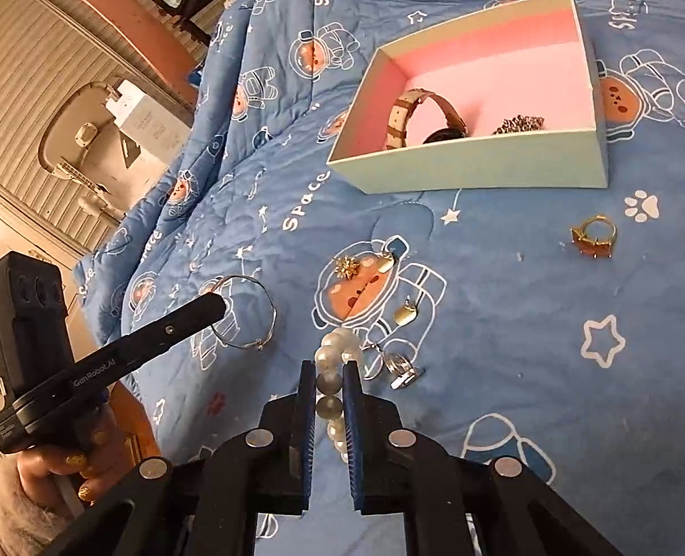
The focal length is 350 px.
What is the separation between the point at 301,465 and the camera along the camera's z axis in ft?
0.23

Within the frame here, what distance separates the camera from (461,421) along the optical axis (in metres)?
0.14

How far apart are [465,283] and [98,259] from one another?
63.0cm

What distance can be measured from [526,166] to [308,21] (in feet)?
1.38

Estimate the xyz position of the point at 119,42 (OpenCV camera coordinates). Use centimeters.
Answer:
(-110.7, -120.1, 116.8)

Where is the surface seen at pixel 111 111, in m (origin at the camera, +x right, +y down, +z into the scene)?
(-0.579, -0.428, 0.660)

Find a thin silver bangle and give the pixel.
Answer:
(266, 318)

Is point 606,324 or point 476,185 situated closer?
point 606,324

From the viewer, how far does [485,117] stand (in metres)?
0.23

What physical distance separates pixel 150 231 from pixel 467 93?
56.4 cm

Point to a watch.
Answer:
(418, 115)

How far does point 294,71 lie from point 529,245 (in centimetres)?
44.6

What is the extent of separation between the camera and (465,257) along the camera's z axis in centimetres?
19.0

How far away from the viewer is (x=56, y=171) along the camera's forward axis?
1.11m

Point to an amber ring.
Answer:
(593, 239)

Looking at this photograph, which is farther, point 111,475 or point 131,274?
point 131,274

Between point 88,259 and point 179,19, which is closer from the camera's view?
point 88,259

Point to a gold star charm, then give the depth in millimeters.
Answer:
(346,267), 248 millimeters

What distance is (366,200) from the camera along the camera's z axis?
0.28m

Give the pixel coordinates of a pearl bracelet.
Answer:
[337, 352]

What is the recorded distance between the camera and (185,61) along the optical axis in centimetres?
92.2

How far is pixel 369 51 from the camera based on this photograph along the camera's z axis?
40.9 cm
